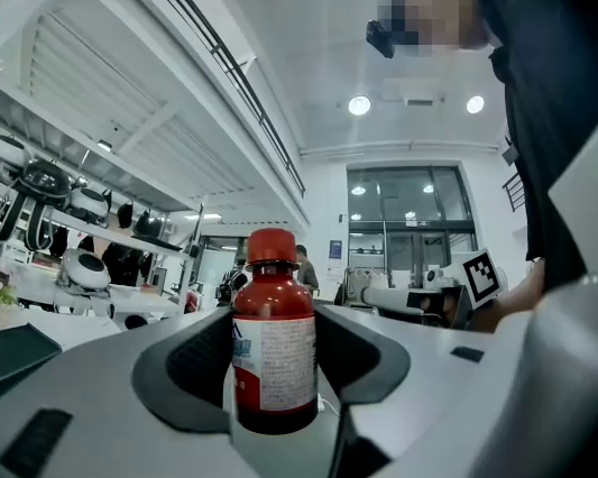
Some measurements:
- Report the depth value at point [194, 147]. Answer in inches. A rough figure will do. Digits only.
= 71
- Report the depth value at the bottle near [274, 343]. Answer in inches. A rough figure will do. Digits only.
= 4
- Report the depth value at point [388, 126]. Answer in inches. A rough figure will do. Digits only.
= 143
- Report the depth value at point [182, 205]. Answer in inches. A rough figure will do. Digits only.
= 45
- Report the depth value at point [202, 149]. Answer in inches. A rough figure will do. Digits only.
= 73
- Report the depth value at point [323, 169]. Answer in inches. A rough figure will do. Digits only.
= 185
